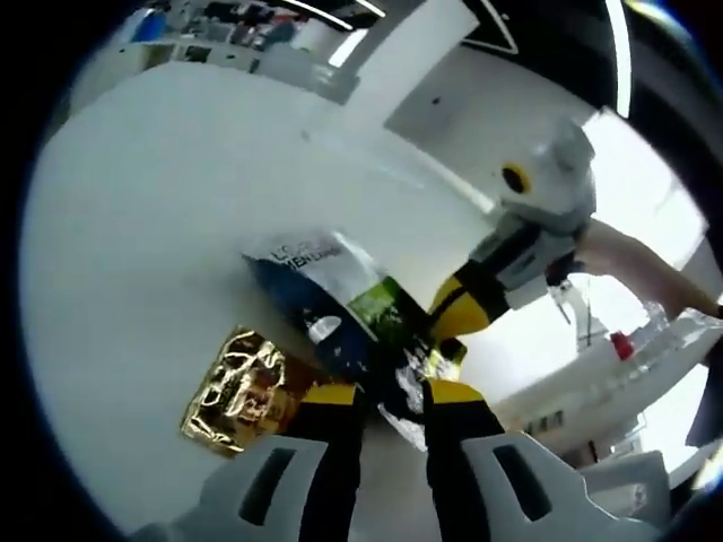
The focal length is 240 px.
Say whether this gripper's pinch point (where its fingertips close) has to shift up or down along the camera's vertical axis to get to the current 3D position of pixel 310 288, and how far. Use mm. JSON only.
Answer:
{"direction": "up", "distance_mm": 45}

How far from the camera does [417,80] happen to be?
185.5cm

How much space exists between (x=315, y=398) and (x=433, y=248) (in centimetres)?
25.7

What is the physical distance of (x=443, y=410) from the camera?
0.074m

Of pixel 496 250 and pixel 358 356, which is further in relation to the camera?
pixel 496 250

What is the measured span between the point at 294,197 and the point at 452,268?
0.212 m

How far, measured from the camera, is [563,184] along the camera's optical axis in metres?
0.112

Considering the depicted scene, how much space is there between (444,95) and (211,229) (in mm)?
3023

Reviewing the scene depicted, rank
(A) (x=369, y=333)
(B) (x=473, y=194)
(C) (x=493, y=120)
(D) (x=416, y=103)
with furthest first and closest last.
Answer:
(D) (x=416, y=103)
(C) (x=493, y=120)
(B) (x=473, y=194)
(A) (x=369, y=333)

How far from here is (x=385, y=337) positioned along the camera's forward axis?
14.2 cm

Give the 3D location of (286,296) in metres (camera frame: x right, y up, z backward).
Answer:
(-0.052, -0.010, -0.121)

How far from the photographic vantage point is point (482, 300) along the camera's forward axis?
0.514 feet

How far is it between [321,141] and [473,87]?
2.716 meters

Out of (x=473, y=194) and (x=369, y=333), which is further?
(x=473, y=194)

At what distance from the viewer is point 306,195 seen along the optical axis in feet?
0.696

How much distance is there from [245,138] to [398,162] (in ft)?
1.358

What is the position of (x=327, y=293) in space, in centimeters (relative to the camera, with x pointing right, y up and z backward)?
(-3.3, -0.9, -13.5)

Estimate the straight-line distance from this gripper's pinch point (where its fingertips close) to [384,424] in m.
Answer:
0.032

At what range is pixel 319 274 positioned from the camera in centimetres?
14.2

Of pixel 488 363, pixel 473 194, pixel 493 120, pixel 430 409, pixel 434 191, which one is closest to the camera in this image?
pixel 430 409

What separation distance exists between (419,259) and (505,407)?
175 mm

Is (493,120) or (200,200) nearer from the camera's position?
(200,200)

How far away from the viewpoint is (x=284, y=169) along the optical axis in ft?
0.716

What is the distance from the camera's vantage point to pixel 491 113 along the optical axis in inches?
75.34

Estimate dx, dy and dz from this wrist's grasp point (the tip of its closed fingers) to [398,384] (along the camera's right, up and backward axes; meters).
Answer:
(0.011, -0.009, -0.001)

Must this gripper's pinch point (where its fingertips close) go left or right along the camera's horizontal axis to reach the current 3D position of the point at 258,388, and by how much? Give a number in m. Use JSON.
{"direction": "left", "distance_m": 0.054}

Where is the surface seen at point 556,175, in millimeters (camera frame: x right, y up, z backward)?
(109, 65, -112)
